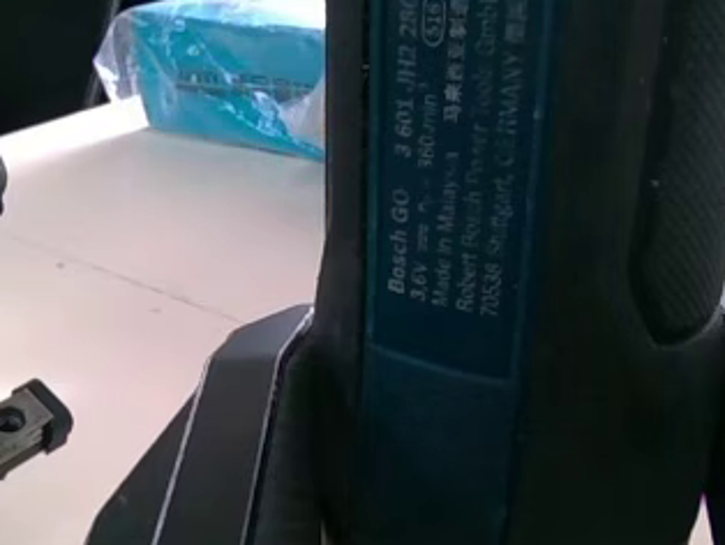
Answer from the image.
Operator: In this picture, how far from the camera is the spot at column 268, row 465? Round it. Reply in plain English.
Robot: The depth of the spot at column 268, row 465 is 7 cm.
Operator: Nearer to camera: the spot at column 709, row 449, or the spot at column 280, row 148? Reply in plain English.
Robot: Comparing the spot at column 709, row 449 with the spot at column 280, row 148, the nearer to the camera is the spot at column 709, row 449.
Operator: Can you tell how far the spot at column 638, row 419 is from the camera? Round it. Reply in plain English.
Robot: The range from the camera to the spot at column 638, row 419 is 7 cm.
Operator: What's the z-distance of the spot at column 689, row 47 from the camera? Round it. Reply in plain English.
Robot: The estimated depth of the spot at column 689, row 47 from the camera is 6 cm.
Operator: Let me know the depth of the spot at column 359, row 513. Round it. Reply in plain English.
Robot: The spot at column 359, row 513 is at a depth of 8 cm.
